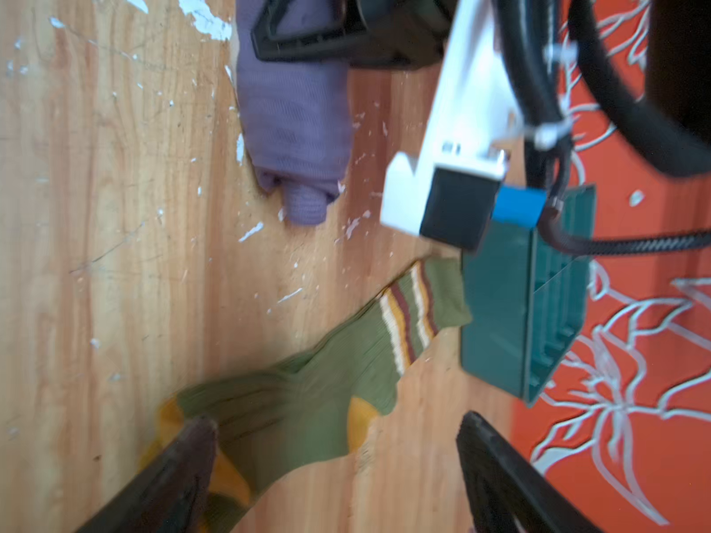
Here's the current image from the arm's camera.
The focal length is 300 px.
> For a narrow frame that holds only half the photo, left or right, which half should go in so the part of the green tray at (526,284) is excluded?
Left
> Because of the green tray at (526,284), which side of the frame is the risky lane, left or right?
Right
